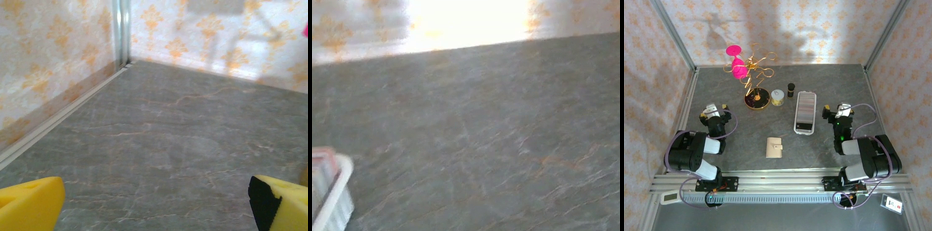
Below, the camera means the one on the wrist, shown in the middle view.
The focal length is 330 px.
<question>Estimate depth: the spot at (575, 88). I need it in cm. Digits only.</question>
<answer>37.0</answer>
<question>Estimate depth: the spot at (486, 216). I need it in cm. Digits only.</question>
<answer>23.4</answer>
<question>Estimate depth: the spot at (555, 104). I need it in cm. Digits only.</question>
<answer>34.7</answer>
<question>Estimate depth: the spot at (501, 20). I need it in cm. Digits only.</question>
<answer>48.2</answer>
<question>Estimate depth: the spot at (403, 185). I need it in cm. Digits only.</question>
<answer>26.9</answer>
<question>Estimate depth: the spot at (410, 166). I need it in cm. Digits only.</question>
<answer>28.8</answer>
